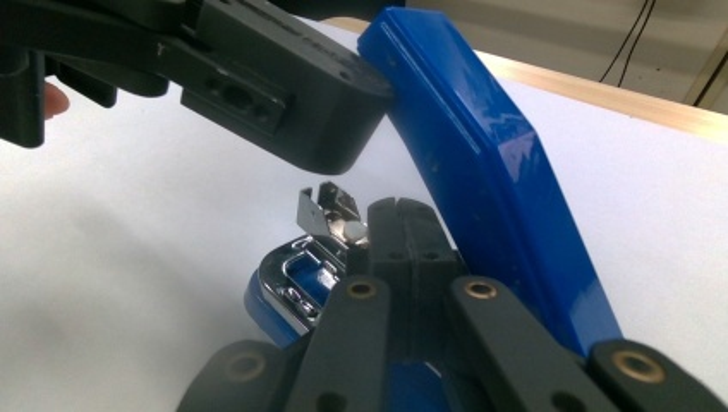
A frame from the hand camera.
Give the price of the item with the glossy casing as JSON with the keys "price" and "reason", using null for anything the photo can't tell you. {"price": null, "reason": "The photo doesn't show what it cost."}
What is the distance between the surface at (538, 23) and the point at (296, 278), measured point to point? The actual distance between the surface at (538, 23) and the point at (296, 278) is close to 1.359 m.
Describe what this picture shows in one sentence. Dark grey robotic gripper parts are around a blue device with shiny metal parts, possibly an opened stapler, on a white table with a light wood edge.
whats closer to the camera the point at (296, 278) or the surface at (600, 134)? From the camera's viewpoint, the closer of the point at (296, 278) and the surface at (600, 134) is the point at (296, 278).
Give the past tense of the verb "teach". taught
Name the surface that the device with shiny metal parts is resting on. a white tabletop
